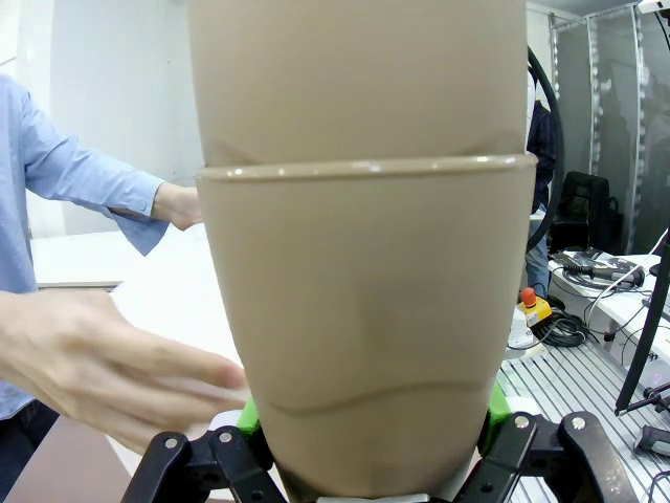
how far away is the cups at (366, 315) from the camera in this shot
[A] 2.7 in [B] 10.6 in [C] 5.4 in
[A] 2.7 in
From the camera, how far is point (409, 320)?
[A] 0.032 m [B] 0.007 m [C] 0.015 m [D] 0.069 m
[D] 0.069 m
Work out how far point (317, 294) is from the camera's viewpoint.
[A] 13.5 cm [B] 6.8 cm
[B] 6.8 cm
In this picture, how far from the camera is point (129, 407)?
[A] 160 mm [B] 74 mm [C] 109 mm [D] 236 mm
[A] 160 mm
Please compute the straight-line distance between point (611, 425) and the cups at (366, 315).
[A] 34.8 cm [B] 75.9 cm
[B] 75.9 cm
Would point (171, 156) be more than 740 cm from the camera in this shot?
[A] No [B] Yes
[A] No
